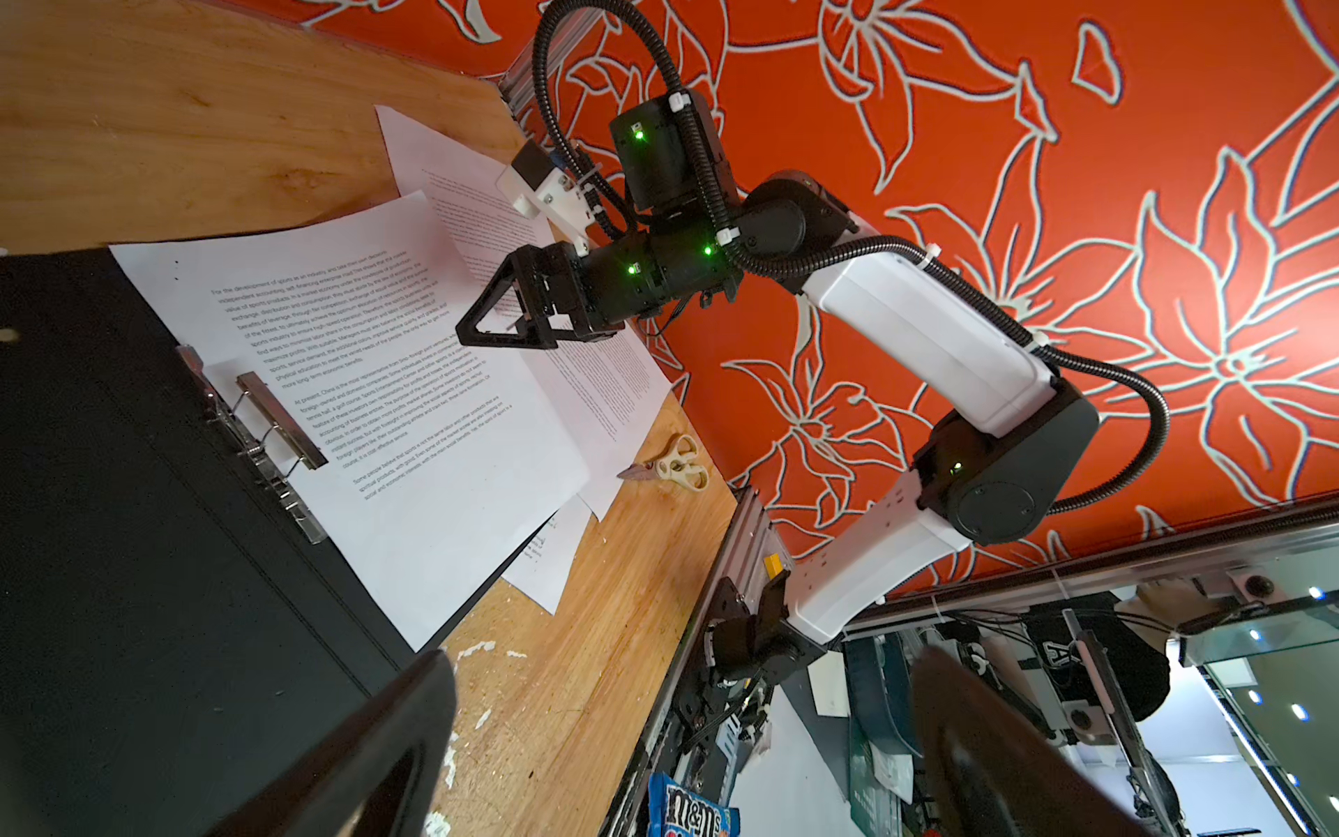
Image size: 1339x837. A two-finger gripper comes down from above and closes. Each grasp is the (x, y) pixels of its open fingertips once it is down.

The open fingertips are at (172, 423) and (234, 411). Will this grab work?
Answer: No

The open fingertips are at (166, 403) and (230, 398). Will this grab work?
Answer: No

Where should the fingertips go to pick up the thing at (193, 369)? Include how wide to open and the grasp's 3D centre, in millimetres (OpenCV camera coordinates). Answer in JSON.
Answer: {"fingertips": [[135, 390], [237, 348]], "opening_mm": 55, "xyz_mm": [-299, -20, 286]}

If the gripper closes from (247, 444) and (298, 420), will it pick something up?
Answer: Yes

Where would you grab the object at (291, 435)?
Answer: [[257, 462], [290, 403]]

